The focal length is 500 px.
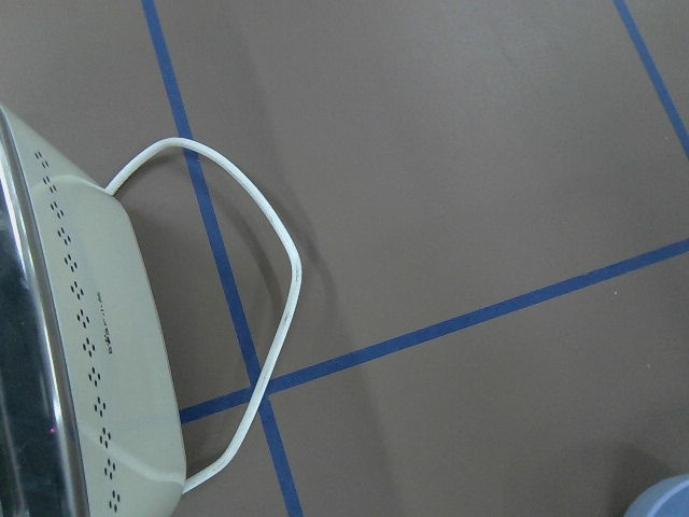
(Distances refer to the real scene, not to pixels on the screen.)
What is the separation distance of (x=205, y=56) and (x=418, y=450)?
0.359 m

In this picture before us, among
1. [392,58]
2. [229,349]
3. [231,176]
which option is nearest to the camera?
[229,349]

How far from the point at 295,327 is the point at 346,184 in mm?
122

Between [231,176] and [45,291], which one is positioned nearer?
[45,291]

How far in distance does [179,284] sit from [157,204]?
6.7cm

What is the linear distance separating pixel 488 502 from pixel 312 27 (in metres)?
0.405

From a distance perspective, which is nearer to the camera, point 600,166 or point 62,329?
point 62,329

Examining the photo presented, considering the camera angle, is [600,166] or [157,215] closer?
[157,215]

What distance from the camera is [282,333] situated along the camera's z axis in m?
0.364

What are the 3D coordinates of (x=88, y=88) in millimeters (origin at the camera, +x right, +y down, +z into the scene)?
(-209, -140, 407)

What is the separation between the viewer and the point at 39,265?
0.674ft

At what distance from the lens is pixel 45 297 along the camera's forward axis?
7.97 inches

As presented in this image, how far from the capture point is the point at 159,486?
285 mm

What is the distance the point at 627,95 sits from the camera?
0.434m

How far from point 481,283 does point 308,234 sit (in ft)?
0.469

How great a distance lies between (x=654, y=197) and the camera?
41.8 centimetres

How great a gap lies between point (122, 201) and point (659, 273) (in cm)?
43.5

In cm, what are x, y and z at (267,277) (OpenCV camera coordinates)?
(-6.0, 1.3, 38.8)

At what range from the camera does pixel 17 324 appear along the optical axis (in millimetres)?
193

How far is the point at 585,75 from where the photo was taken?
43.6 centimetres

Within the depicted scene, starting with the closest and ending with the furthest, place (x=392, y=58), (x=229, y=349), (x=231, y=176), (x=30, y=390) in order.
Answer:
1. (x=30, y=390)
2. (x=229, y=349)
3. (x=231, y=176)
4. (x=392, y=58)

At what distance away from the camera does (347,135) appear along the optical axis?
41.3 centimetres

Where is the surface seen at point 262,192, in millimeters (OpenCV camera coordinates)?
(-66, -55, 400)
